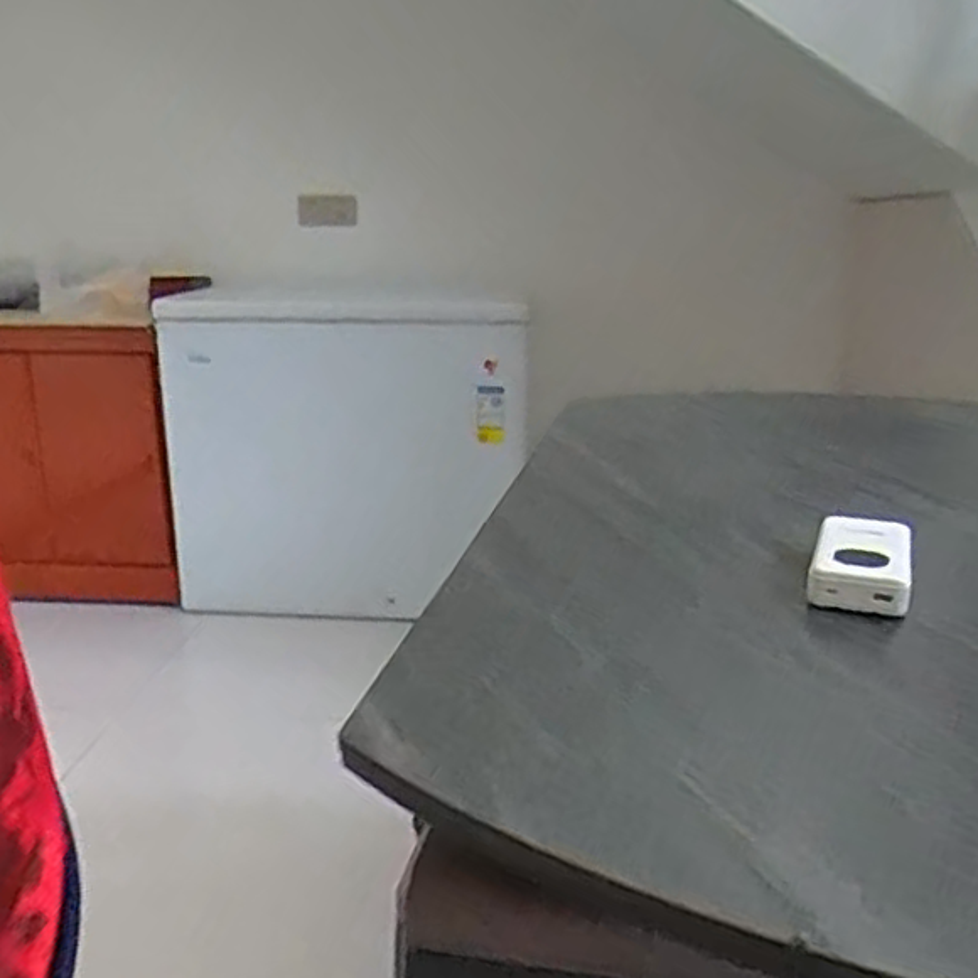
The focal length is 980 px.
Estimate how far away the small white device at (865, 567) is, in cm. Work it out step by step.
Edge pixels: (808, 567), (912, 567)
Real size ≈ 7.9 cm
Size in pixels = 912 - 808 = 104 px
Depth = focal length × real size / size in pixels = 980 × 7.9 / 104 = 74.4 cm
